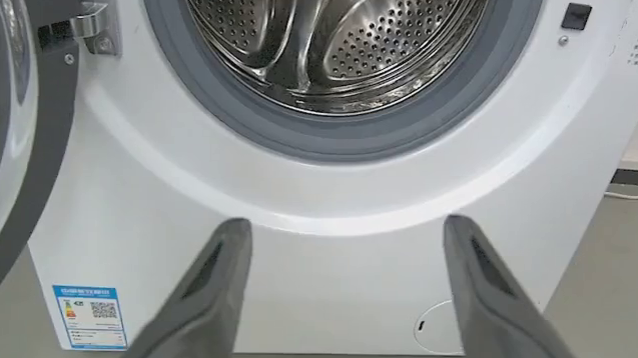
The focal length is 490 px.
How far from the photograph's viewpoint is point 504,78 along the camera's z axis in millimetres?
457

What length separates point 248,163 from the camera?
0.494 metres

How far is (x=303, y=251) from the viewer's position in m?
0.530

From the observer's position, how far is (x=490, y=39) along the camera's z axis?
0.443 metres

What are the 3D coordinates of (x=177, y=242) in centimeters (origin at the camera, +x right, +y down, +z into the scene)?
(-14.7, 6.7, 51.8)

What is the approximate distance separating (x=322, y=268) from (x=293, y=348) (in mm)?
143

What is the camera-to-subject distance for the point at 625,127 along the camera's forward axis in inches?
17.96

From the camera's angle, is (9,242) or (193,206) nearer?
(9,242)

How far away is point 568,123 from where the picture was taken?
456 millimetres

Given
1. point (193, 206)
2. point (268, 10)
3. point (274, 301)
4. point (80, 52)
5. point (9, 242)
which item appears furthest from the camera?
point (268, 10)

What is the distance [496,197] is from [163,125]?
33.8 cm

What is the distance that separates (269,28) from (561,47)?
0.479 m

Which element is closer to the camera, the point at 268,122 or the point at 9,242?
the point at 9,242

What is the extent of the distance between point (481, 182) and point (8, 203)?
406 millimetres

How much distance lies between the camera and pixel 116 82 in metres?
0.448

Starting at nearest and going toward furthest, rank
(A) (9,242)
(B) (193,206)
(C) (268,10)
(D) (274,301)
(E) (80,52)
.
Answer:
(A) (9,242), (E) (80,52), (B) (193,206), (D) (274,301), (C) (268,10)

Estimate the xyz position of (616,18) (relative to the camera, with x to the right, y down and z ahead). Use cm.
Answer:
(26.3, -14.3, 41.6)

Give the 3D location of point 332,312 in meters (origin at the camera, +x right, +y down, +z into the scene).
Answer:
(0.014, 0.163, 0.584)

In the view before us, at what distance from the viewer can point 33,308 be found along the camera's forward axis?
0.698 metres

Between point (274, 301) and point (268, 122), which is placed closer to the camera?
point (268, 122)

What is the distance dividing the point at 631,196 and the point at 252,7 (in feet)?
3.115

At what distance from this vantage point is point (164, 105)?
461 mm

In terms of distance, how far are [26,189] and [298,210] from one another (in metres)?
0.245
